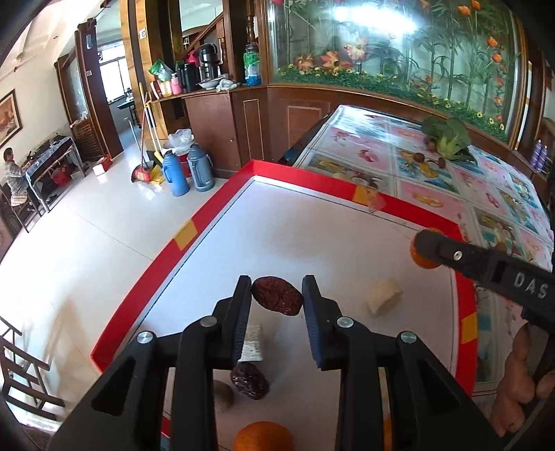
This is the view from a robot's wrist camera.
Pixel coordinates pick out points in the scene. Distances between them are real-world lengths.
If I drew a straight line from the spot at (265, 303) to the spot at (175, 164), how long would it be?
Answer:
Close to 1.536 m.
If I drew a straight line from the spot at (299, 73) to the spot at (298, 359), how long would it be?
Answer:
Close to 1.445 m.
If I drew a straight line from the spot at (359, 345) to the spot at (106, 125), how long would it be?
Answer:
Close to 3.605 m.
